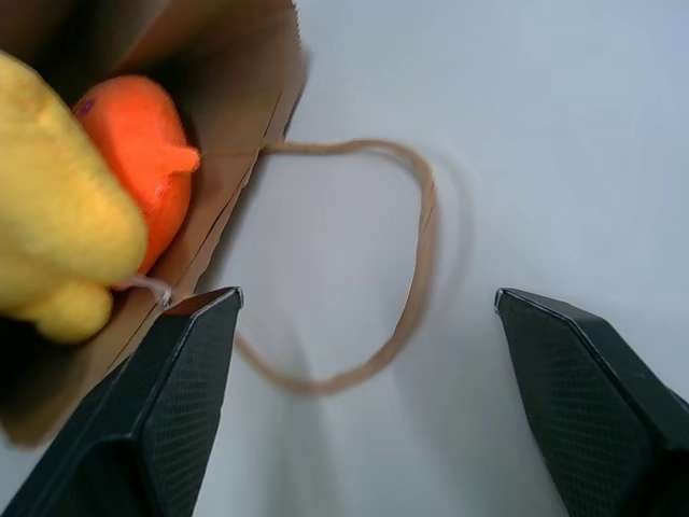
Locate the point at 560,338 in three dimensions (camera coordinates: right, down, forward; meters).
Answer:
(0.039, 0.014, 0.074)

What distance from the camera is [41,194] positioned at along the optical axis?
0.12 metres

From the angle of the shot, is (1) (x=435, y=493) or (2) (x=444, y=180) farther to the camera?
(2) (x=444, y=180)

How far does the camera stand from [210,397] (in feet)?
0.26

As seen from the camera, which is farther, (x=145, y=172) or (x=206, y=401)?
(x=145, y=172)

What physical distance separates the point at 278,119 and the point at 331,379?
0.11 meters

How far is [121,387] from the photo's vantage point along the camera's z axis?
0.200ft

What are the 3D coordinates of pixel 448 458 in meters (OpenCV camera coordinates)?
(0.025, 0.047, 0.099)

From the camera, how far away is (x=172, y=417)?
6.3 cm

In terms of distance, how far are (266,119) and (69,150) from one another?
78mm

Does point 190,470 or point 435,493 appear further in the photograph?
point 435,493

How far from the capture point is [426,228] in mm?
128

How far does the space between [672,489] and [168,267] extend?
159 mm

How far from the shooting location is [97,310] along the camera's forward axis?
15.2 centimetres

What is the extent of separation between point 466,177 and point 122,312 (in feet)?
0.44

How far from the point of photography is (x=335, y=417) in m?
0.12

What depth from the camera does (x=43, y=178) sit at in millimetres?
125

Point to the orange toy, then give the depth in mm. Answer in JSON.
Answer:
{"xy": [145, 162], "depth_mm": 158}
